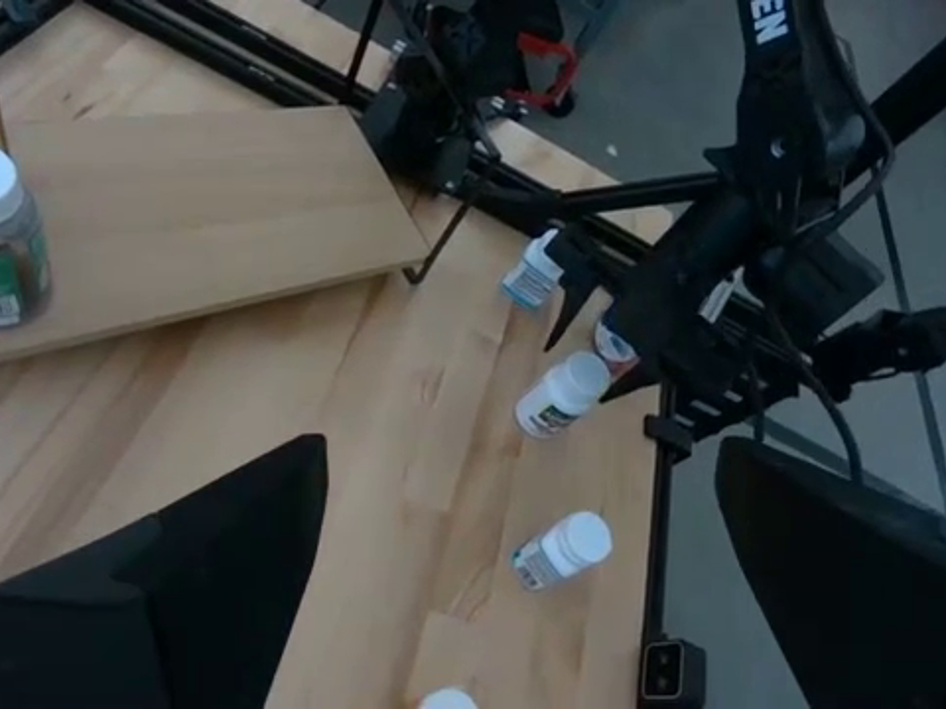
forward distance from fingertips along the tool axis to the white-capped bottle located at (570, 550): 307 millimetres.
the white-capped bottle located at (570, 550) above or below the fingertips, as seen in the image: Below.
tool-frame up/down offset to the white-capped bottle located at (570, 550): Down: 243 millimetres.
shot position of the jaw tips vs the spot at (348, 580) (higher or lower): Higher.
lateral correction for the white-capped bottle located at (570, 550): Right.
